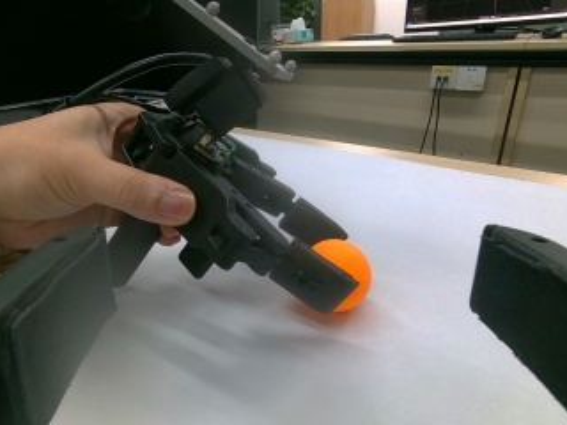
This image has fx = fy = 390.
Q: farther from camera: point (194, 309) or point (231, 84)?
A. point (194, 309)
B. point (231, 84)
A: A.
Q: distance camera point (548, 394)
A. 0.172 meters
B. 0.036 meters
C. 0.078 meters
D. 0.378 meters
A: A.
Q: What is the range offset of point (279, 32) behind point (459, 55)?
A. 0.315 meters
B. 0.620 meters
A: B.
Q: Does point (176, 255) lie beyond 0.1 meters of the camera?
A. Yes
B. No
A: A.
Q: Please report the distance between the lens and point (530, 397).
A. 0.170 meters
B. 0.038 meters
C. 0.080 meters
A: A.
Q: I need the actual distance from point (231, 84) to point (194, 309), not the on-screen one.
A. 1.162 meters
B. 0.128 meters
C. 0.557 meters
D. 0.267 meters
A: B.
